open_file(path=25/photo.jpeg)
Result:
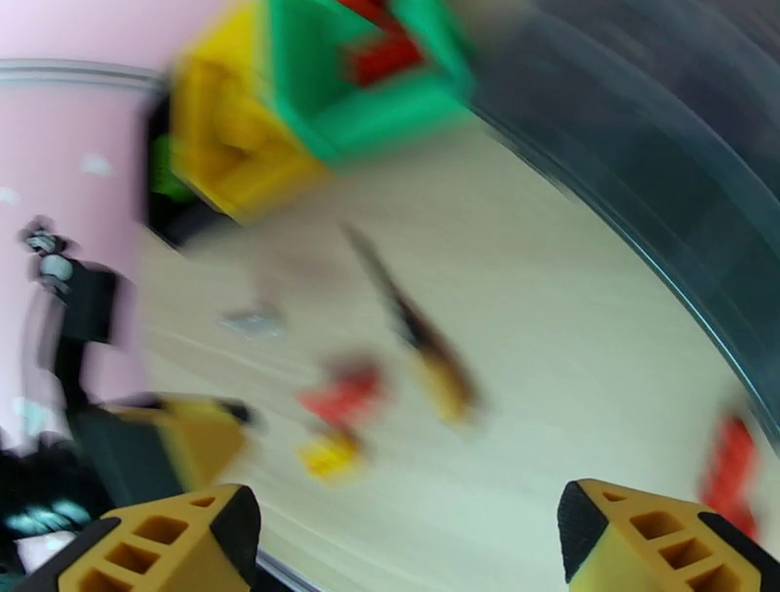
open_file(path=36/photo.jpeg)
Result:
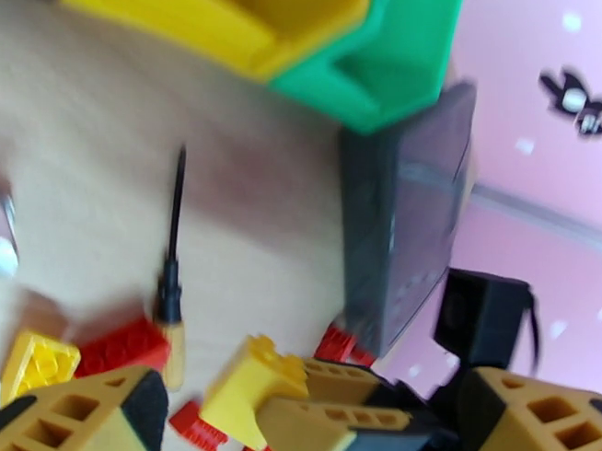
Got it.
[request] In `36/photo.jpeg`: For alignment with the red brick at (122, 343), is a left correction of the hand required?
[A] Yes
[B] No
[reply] [A]
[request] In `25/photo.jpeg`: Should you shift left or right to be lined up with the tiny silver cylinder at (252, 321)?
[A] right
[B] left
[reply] [B]
